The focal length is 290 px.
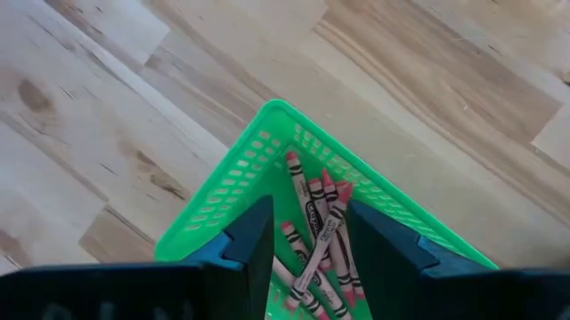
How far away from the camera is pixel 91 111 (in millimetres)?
223

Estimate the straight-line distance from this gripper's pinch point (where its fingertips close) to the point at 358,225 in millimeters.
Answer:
20

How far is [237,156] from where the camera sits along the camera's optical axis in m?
0.159

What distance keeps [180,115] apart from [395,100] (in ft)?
0.519

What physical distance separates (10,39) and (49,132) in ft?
0.268

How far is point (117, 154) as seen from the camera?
0.725ft

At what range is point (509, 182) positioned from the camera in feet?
0.647

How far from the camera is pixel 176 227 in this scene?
0.158m

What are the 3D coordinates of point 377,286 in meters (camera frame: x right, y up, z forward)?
(0.024, -0.035, 0.079)

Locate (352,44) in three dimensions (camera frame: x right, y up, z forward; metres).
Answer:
(0.044, 0.084, 0.207)

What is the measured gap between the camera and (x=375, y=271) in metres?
0.080

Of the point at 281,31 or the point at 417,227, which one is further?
the point at 281,31

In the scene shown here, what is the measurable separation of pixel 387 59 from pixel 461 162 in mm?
89

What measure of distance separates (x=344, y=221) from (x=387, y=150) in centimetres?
5.9

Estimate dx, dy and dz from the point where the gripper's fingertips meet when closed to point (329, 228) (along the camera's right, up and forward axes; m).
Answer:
(0.015, -0.027, 0.084)

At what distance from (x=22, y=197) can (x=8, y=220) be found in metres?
0.021

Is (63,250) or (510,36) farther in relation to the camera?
(63,250)

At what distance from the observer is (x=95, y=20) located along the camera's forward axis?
22.3 cm

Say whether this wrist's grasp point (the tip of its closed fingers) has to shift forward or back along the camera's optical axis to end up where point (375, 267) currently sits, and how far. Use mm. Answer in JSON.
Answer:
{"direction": "back", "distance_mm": 29}

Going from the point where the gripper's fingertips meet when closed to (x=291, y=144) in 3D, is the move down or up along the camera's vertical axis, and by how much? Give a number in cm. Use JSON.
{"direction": "up", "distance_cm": 3.0}

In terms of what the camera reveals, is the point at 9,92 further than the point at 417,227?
Yes

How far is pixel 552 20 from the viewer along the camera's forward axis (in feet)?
0.641

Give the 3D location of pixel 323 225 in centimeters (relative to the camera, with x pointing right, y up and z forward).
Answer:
(2.2, -4.4, 19.7)

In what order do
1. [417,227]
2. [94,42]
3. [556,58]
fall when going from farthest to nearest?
[94,42] → [556,58] → [417,227]

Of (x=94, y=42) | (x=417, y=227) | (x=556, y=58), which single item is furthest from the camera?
(x=94, y=42)

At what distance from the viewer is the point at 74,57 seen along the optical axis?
224 millimetres

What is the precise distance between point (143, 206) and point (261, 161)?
10.1cm
